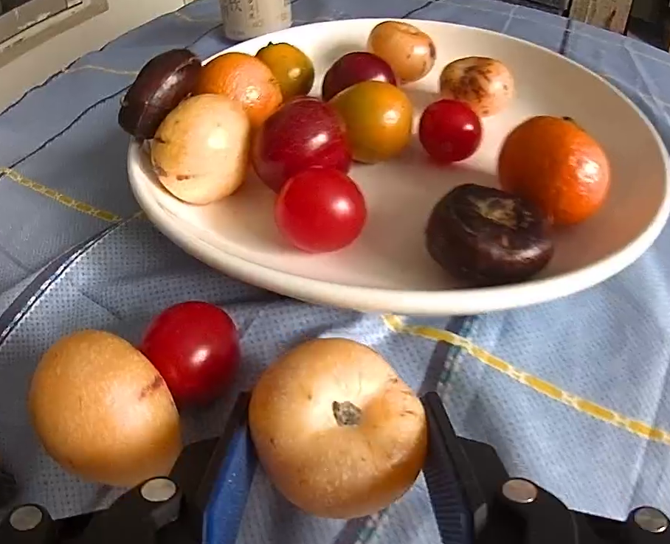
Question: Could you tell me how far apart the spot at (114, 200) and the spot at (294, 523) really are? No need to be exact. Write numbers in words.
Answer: Nineteen centimetres

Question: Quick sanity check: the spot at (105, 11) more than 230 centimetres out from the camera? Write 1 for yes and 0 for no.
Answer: 0

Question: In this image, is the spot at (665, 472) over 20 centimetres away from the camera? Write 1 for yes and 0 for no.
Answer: 0

